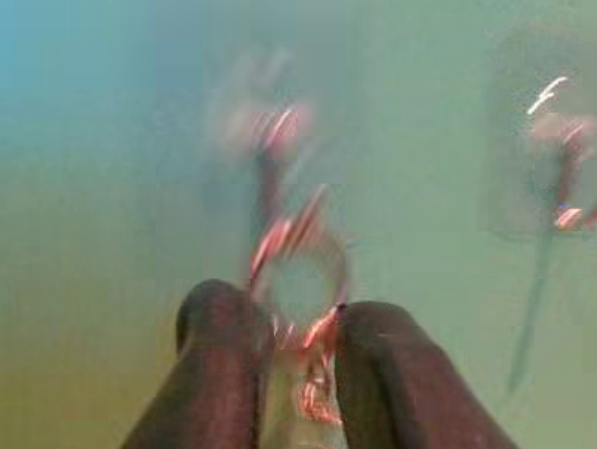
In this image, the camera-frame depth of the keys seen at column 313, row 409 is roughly 0.126 metres.
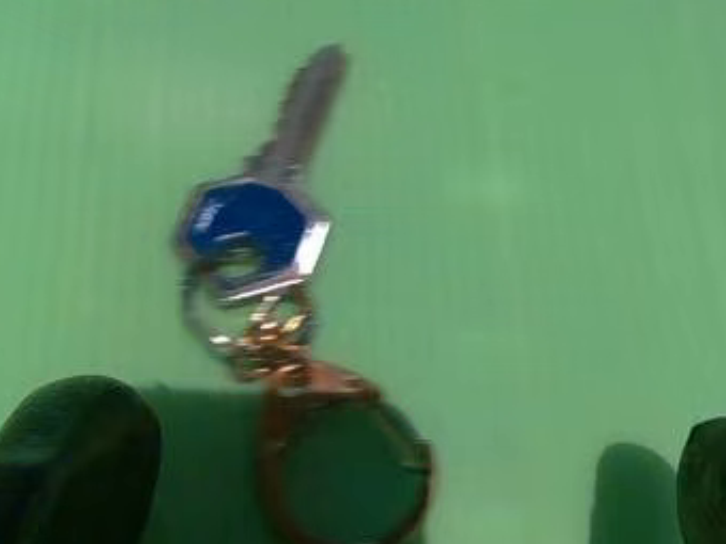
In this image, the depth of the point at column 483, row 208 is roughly 0.135 metres.
